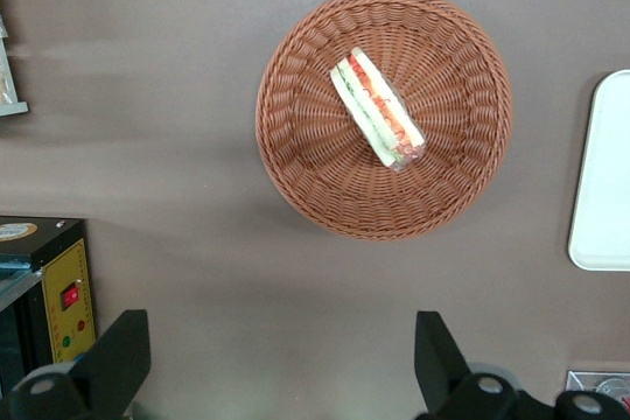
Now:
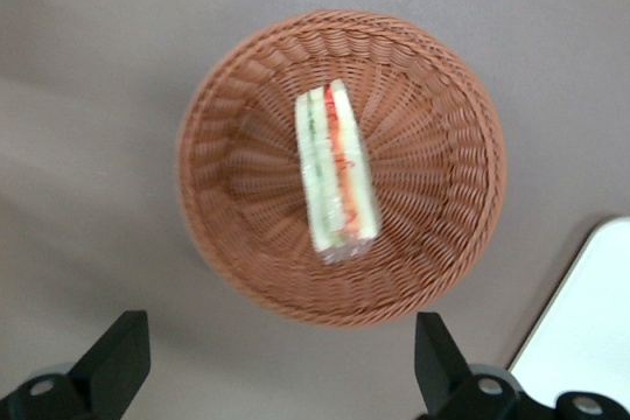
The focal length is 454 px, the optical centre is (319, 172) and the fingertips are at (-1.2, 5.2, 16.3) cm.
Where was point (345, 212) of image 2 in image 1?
[396, 133]
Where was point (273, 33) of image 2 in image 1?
[298, 30]
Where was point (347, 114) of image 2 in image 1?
[371, 68]
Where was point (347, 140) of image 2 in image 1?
[378, 85]
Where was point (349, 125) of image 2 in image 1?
[376, 74]
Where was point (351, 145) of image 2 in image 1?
[383, 87]
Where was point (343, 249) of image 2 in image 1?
[404, 160]
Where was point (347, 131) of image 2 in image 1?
[376, 79]
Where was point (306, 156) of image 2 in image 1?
[352, 109]
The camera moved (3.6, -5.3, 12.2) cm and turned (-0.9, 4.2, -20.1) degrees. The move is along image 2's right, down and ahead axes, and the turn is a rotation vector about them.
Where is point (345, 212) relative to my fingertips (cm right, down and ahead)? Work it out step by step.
Match in image 1: (396, 133)
Lens distortion: small
Corrected for the turn = (396, 133) rotated by (0.9, -4.2, 20.1) degrees = (373, 149)
Disparity in y = 149 − 212 = -63 px
Pixels from centre = 149 − 172 = -23 px
Depth = (focal length × move down − pixels from centre × move ahead) ÷ disparity = (454 × (-5.3) − (-23) × 12.2) ÷ (-63) = (-2406.2 − (-280.6)) ÷ (-63) = -2125.6 ÷ (-63) = 33.7 cm
Right of the camera = (x − centre x) × depth ÷ focal length = (345 − 319) × 33.7 ÷ 454 = 1.9 cm
Down from the camera = (y − centre y) × depth ÷ focal length = (212 − 172) × 33.7 ÷ 454 = 3.0 cm
From the fingertips = (right, down, depth) − fingertips = (1.9, 3.0, 33.7) − (-1.2, 5.2, 16.3) = (3.1, -2.2, 17.4) cm
Between the fingers? no
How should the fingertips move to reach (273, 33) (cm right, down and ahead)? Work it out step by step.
Match in image 1: (298, 30)
Lens distortion: small
Corrected for the turn = (298, 30) rotated by (0.9, -4.2, 20.1) degrees = (317, 18)
Disparity in x = 317 − 273 = 44 px
Pixels from centre = 317 − 319 = -2 px
Depth = (focal length × move right − pixels from centre × move ahead) ÷ disparity = (454 × 3.6 − (-2) × 12.2) ÷ 44 = (1634.4 − (-24.4)) ÷ 44 = 1658.8 ÷ 44 = 37.7 cm
Right of the camera = (x − centre x) × depth ÷ focal length = (273 − 319) × 37.7 ÷ 454 = -3.8 cm
Down from the camera = (y − centre y) × depth ÷ focal length = (33 − 172) × 37.7 ÷ 454 = -11.5 cm
From the fingertips = (right, down, depth) − fingertips = (-3.8, -11.5, 37.7) − (-1.2, 5.2, 16.3) = (-2.6, -16.7, 21.4) cm
Between the fingers? no
